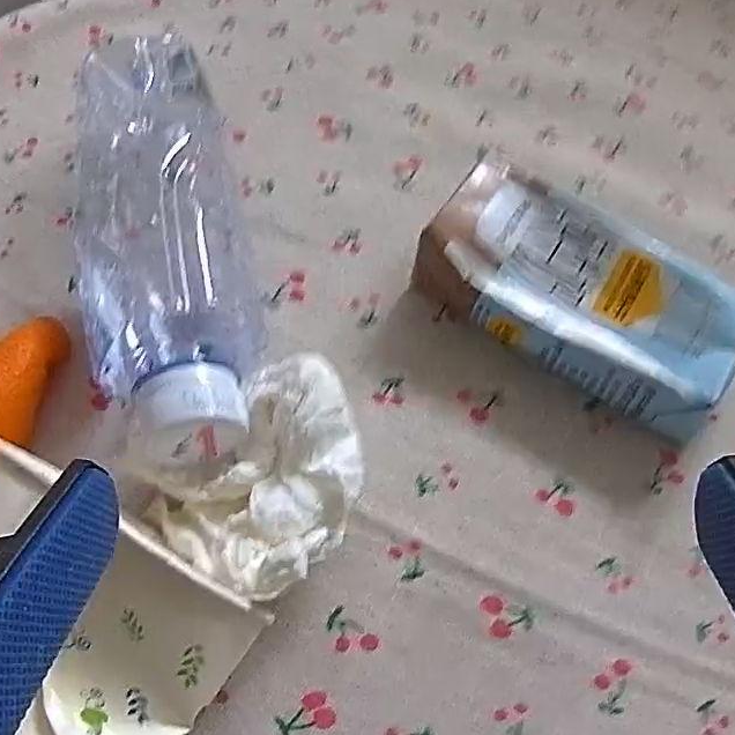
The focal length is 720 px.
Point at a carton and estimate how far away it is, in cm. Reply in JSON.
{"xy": [585, 303], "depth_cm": 24.8}
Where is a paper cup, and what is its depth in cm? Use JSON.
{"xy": [110, 637], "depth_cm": 15.8}
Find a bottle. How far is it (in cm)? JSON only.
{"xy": [169, 221], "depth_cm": 21.6}
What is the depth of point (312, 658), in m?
0.188
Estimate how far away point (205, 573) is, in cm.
17.8
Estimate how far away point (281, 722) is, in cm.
17.5
